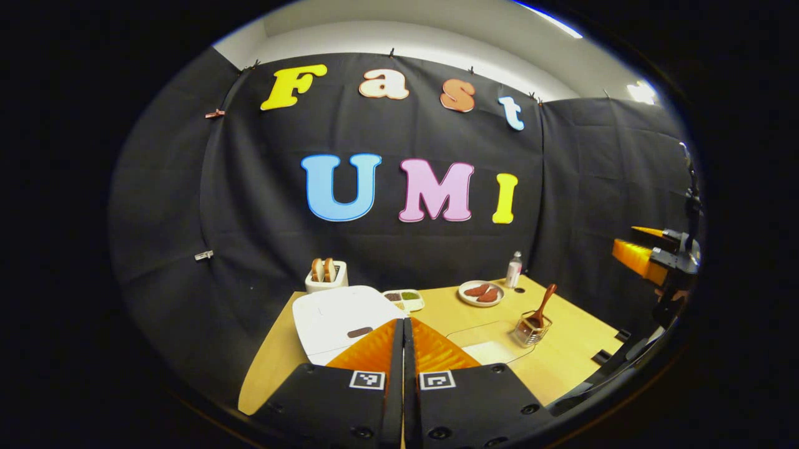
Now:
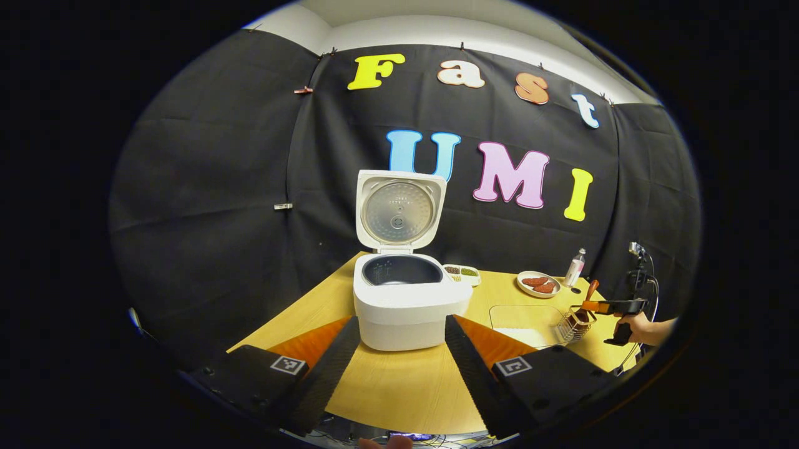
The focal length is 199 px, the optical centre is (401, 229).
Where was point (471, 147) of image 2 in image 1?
[393, 167]
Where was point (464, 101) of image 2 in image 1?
[386, 115]
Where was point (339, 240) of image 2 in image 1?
[269, 282]
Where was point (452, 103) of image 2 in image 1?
[373, 119]
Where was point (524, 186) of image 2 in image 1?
[449, 200]
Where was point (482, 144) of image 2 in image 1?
[404, 163]
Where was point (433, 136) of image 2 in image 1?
[352, 158]
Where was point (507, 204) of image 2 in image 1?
[434, 221]
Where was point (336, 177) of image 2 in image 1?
[253, 214]
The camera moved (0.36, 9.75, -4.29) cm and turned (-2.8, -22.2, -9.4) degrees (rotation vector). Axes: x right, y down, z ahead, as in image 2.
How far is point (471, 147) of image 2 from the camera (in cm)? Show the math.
Match in image 1: (393, 167)
Lens distortion: too large to triangulate
Estimated depth ~ 78.3 cm
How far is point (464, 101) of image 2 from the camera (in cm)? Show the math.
Match in image 1: (386, 115)
Lens distortion: too large to triangulate
Estimated depth ~ 73.1 cm
